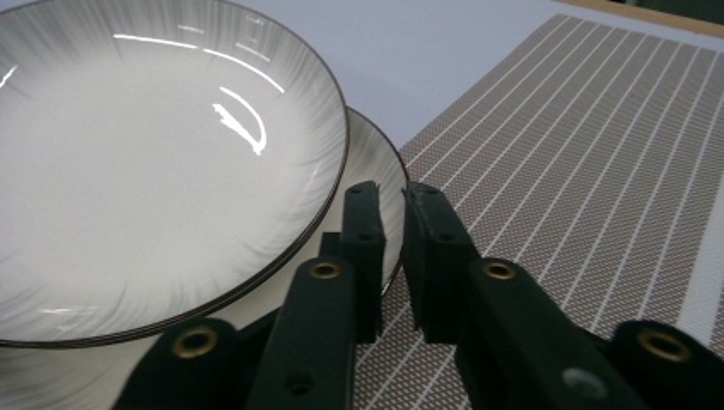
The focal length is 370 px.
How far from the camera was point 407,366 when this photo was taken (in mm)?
141

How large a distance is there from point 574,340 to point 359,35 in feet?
1.05

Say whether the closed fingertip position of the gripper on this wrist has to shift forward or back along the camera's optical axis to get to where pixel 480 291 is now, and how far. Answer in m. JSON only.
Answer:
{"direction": "back", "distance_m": 0.047}

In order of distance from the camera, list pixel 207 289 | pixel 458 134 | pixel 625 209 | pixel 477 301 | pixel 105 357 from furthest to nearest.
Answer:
pixel 458 134 > pixel 625 209 > pixel 207 289 > pixel 105 357 > pixel 477 301

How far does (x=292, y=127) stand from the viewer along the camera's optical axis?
0.19 metres

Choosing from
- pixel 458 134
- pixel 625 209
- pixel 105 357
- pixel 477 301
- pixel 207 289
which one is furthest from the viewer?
pixel 458 134

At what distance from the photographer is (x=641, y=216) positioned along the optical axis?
0.18 metres

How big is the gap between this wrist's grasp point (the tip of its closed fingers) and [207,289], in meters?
0.10

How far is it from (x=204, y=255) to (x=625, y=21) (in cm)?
39.8

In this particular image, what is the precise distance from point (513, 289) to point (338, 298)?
3.1cm

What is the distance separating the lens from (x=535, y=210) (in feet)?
0.62

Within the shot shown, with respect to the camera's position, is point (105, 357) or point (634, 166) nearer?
point (105, 357)

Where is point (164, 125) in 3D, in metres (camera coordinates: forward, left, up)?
(0.198, 0.106, 0.042)

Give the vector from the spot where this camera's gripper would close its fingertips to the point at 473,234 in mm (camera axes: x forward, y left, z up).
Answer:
(68, -46, -8)

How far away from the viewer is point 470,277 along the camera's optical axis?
0.07m

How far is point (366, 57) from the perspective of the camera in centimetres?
29.8

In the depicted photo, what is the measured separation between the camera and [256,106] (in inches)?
7.73

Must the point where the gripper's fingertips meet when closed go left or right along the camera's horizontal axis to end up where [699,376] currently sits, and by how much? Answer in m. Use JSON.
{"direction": "right", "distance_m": 0.038}

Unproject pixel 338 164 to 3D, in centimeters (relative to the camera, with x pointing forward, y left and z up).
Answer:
(16.2, 1.0, 1.7)

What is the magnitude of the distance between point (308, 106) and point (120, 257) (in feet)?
0.37

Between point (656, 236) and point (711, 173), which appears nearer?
point (656, 236)

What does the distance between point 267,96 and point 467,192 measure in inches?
4.64

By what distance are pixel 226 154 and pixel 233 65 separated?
0.162 ft

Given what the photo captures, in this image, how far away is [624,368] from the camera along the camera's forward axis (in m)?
0.06

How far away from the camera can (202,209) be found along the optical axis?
0.599ft

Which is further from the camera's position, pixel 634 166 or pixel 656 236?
pixel 634 166

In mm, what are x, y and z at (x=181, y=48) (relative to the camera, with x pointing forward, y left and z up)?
(197, 96, 83)
